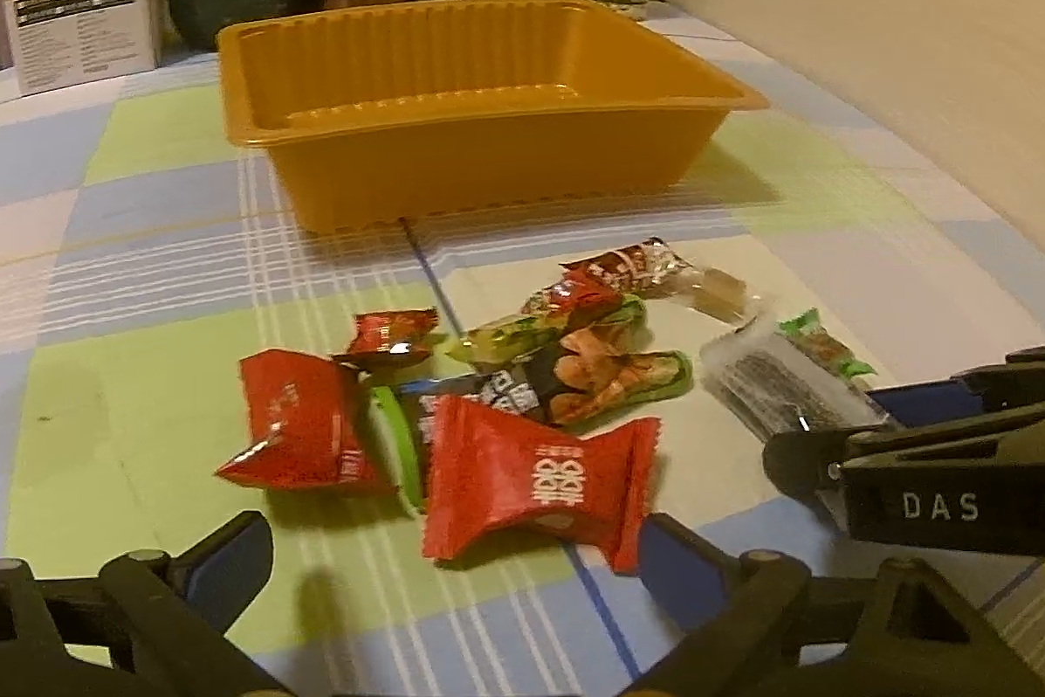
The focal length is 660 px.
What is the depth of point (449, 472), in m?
0.182
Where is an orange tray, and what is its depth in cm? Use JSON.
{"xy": [549, 127], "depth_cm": 27.9}
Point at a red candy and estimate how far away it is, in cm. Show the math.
Position in the image: (500, 470)
Edges: (430, 476), (646, 495)
Size in the image = √((646 - 430)² + (495 - 476)²) = 217 px
Real size ≈ 6.3 cm
Depth = focal length × real size / size in the image = 660 × 6.3 / 217 = 19.2 cm
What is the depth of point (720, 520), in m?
0.191
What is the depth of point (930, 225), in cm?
35.0
